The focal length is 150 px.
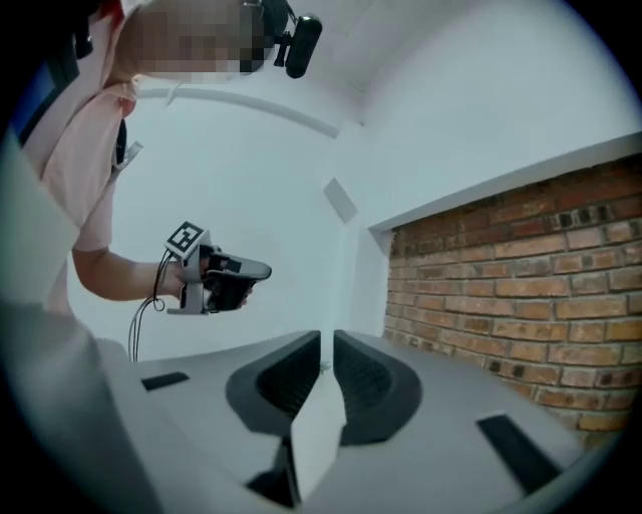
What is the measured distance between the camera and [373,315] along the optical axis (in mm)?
700

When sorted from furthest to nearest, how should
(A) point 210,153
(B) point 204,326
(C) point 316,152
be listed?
1. (C) point 316,152
2. (A) point 210,153
3. (B) point 204,326

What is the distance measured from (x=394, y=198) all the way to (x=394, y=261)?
311mm

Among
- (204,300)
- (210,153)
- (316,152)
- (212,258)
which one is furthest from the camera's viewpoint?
(316,152)

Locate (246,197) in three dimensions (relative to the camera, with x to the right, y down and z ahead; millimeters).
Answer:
(-383, -295, 666)

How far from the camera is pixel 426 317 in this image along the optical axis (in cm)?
51.0

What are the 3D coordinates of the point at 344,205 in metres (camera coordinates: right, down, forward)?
(0.106, -0.280, 0.782)

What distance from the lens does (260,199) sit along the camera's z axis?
0.694 meters

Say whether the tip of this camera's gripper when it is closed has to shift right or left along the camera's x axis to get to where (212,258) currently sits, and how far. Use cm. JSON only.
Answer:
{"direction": "left", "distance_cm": 17.9}

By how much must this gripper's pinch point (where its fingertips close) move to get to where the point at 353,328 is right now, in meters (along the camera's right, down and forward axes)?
(0.139, 0.271, 0.545)

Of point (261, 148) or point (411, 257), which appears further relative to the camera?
point (261, 148)

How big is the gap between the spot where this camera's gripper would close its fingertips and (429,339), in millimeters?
605

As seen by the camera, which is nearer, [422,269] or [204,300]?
[204,300]

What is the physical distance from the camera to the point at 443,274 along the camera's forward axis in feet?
1.597

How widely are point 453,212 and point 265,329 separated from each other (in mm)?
938

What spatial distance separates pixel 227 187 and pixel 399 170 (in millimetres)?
809

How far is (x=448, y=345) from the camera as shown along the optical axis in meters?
0.398

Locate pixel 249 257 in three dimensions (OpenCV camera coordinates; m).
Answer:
(-0.341, -0.001, 0.646)

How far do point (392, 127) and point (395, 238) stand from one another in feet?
2.010

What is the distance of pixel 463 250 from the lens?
1.404 ft

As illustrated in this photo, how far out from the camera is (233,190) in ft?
2.105

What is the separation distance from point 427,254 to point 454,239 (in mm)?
128

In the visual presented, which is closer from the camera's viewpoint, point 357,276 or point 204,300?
point 204,300

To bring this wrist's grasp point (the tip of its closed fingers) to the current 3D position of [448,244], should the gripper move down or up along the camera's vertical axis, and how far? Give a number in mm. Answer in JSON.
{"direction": "up", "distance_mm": 104}

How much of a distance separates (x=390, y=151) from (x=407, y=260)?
21.80 inches

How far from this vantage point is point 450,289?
45.0 cm

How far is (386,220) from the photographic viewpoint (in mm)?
632
